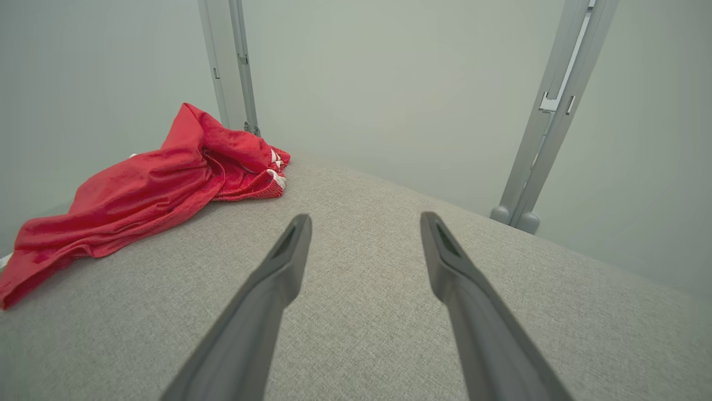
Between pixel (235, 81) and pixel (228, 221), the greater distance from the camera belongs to pixel (235, 81).
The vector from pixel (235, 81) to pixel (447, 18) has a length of 80 centimetres.
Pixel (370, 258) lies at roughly 29 centimetres from the camera.
